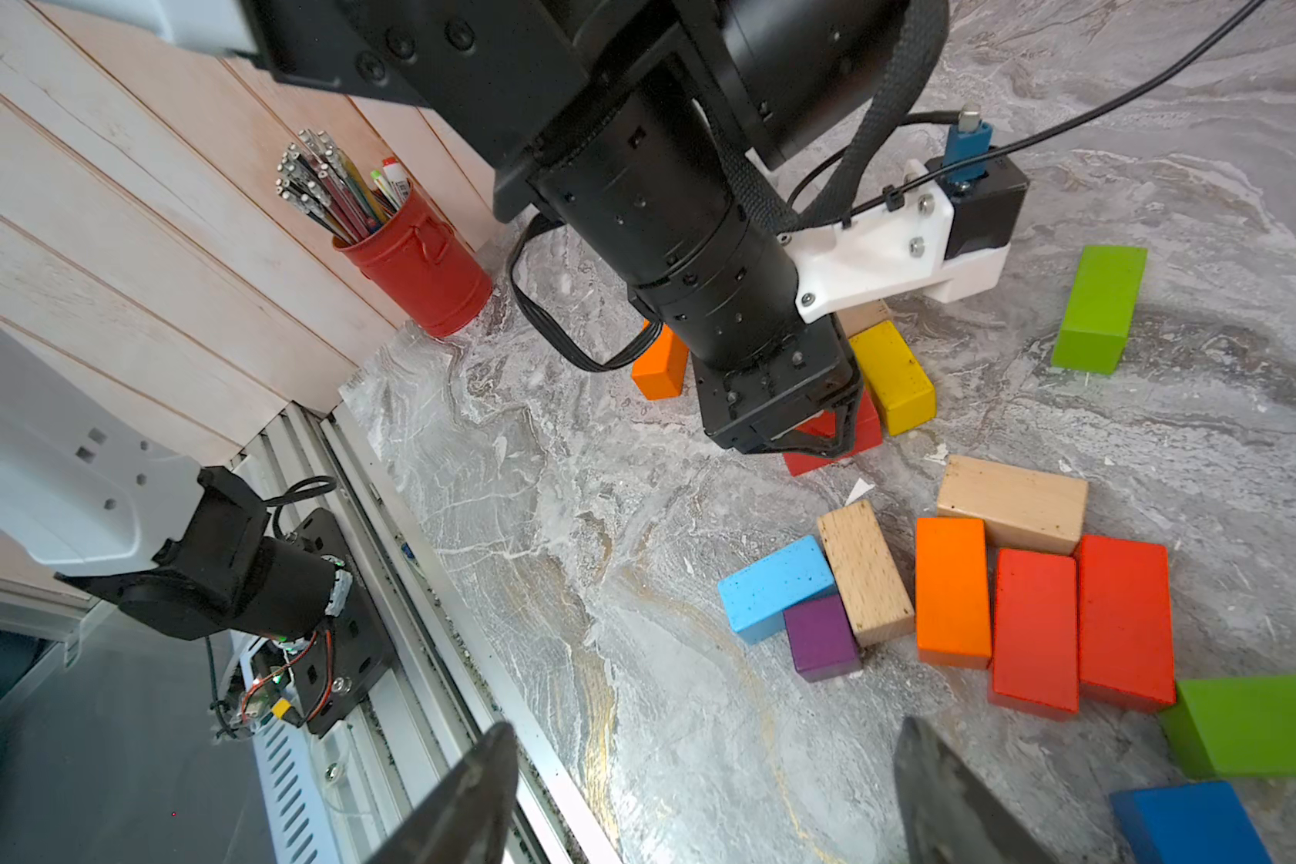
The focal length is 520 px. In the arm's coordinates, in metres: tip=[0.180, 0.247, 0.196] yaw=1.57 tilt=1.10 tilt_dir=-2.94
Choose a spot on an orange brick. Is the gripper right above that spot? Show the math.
Orange brick: pixel (952, 608)
Going straight down, the gripper lands at: (857, 800)
Error right in the image ~ 0.056 m
Error up in the image ~ 0.067 m
Image right, in the arm's axes = (cos(yaw), sin(yaw)) = (cos(1.57), sin(1.57)) = (0.001, 1.000)
Image up, in the arm's axes = (-sin(yaw), cos(yaw)) = (-1.000, 0.001)
Move = error right * image right + error up * image up = 0.056 * (0.001, 1.000) + 0.067 * (-1.000, 0.001) = (-0.067, 0.056) m
New position = tip + move = (0.180, 0.247) + (-0.067, 0.056) = (0.113, 0.303) m
Distance to move = sqrt((-0.067)**2 + 0.056**2) = 0.087 m
Lined up (within 0.02 m)? 0.087 >= 0.02, so no
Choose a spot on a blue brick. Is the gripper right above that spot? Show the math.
Blue brick: pixel (788, 576)
Going straight down, the gripper lands at: (857, 800)
Error right in the image ~ -0.018 m
Error up in the image ~ 0.091 m
Image right, in the arm's axes = (cos(yaw), sin(yaw)) = (cos(1.57), sin(1.57)) = (0.001, 1.000)
Image up, in the arm's axes = (-sin(yaw), cos(yaw)) = (-1.000, 0.001)
Move = error right * image right + error up * image up = -0.018 * (0.001, 1.000) + 0.091 * (-1.000, 0.001) = (-0.091, -0.018) m
New position = tip + move = (0.180, 0.247) + (-0.091, -0.018) = (0.089, 0.229) m
Distance to move = sqrt((-0.091)**2 + (-0.018)**2) = 0.093 m
Lined up (within 0.02 m)? 0.093 >= 0.02, so no
